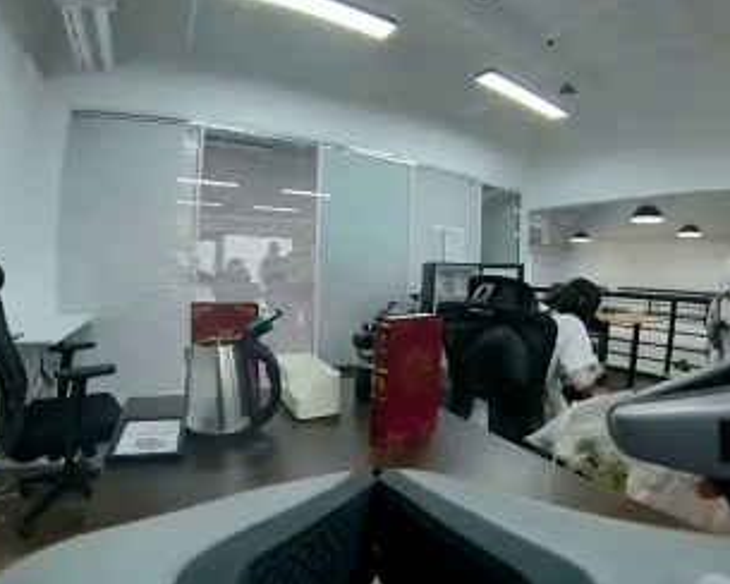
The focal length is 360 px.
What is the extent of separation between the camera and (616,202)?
3.998 metres

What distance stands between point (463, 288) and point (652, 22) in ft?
11.043

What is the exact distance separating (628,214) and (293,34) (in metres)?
5.033

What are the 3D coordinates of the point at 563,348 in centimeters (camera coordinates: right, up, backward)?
(81.0, -23.0, -134.9)

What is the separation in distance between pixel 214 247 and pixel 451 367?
2295 millimetres

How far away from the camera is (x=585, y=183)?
416.9 centimetres

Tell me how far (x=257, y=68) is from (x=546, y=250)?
474.6 cm

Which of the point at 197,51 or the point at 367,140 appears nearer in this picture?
the point at 197,51

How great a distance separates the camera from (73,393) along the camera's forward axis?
117.9cm

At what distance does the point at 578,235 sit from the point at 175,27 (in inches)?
224.56

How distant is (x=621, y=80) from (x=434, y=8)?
9.210ft

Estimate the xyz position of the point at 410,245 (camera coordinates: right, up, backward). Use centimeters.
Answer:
(49.6, 51.5, -392.4)

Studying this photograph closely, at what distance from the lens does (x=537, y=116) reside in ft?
15.182

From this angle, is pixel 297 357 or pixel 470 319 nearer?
pixel 297 357

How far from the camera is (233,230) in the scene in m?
3.007

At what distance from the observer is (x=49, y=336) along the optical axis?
1569 millimetres

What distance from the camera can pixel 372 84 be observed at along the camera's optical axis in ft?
11.654

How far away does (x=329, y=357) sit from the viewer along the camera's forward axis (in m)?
3.516

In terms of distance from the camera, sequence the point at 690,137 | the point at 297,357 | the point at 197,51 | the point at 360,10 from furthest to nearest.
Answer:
the point at 690,137
the point at 197,51
the point at 360,10
the point at 297,357

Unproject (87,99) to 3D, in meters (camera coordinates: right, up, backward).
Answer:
(-2.221, 1.536, -2.300)

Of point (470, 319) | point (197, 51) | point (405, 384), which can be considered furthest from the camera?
point (197, 51)

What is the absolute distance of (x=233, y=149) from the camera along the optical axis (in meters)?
2.951
